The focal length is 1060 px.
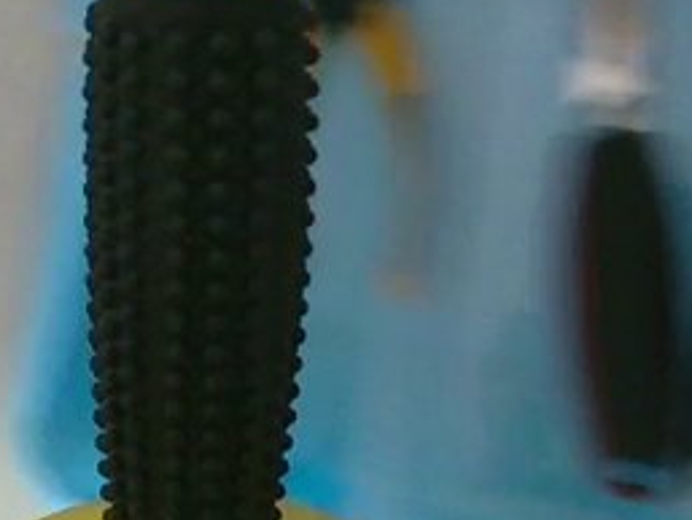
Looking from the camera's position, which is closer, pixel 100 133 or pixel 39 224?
pixel 100 133

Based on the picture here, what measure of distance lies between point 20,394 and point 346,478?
11.1 centimetres

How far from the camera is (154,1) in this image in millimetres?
61

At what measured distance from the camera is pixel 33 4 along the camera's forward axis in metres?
0.335

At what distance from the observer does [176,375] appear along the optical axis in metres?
0.068

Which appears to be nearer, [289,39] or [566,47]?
[289,39]

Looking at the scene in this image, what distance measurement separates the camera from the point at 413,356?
11.81 inches

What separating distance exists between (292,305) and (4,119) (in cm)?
29.4

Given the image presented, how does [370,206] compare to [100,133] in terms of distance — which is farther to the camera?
[370,206]

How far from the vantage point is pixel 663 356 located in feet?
0.656

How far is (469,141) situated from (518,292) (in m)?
0.042

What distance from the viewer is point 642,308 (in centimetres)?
20.0

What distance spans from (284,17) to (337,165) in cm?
24.2

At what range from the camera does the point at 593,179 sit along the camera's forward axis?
20.5 centimetres

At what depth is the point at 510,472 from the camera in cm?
29.5

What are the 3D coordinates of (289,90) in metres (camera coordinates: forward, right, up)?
(0.065, -0.004, 0.010)

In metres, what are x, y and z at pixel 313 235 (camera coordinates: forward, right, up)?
(0.307, -0.010, 0.007)
